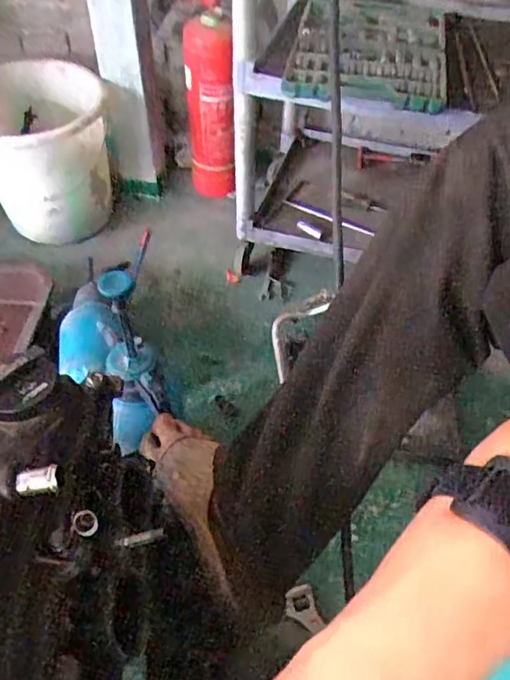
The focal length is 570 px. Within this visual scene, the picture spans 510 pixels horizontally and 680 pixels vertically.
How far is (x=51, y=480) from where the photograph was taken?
13.90 inches

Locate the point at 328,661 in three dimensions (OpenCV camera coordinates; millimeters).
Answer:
(31, 137, 235)

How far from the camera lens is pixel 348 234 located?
1.330 m

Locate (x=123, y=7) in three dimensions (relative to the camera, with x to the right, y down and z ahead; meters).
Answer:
(-0.261, -0.659, 1.192)

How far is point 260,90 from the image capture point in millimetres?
1058

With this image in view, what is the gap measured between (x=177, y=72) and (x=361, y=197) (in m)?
0.533

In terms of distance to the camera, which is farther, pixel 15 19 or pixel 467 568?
pixel 15 19

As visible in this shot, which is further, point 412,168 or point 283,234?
point 412,168

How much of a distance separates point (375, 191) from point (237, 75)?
54.0 cm

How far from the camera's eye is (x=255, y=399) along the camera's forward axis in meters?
1.163

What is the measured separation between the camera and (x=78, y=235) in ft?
4.588

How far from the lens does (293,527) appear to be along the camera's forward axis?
553 millimetres

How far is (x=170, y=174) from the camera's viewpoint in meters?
1.549

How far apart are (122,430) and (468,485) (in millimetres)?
715

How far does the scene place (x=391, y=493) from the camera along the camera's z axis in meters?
0.541

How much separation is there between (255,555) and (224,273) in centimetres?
94.0

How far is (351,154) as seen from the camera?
1537mm

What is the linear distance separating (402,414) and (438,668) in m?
0.318

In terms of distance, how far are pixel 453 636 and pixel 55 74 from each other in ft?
4.710

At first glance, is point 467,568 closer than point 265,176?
Yes

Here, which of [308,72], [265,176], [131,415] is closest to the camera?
[131,415]

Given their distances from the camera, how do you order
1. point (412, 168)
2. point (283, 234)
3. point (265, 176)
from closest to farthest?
1. point (283, 234)
2. point (412, 168)
3. point (265, 176)

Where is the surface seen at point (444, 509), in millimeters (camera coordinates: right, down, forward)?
(88, 79, 261)
